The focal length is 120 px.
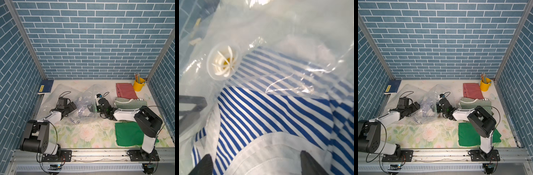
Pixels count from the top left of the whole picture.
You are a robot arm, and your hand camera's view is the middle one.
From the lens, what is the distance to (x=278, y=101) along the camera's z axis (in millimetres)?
186

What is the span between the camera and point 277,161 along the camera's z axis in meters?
0.145

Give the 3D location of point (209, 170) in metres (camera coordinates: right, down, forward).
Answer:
(-0.042, 0.056, 0.085)

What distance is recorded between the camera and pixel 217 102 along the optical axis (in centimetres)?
24.1

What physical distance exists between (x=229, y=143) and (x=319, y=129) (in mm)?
132

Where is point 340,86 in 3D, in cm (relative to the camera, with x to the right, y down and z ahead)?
(8.9, -0.2, 15.6)

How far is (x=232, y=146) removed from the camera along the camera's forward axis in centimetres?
18.5

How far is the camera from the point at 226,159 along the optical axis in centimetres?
18.2

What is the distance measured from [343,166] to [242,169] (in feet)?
0.377

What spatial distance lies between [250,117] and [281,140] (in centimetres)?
5.8

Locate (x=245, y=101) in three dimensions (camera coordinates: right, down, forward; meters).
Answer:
(-0.036, 0.022, 0.205)

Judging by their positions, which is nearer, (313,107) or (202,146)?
(313,107)

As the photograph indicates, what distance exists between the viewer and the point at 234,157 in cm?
17.5

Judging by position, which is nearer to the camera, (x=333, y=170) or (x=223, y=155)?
(x=333, y=170)

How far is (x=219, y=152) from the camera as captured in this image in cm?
19.3

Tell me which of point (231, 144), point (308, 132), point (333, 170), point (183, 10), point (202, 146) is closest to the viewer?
point (333, 170)

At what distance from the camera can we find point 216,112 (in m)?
0.231

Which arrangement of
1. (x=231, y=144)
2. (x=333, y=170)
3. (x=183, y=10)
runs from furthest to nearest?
(x=183, y=10) > (x=231, y=144) > (x=333, y=170)

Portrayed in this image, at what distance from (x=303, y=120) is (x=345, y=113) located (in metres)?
0.045

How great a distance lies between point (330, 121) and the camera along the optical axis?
0.475 feet

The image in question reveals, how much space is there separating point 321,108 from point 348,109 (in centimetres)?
2.6

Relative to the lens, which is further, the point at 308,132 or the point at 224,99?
the point at 224,99
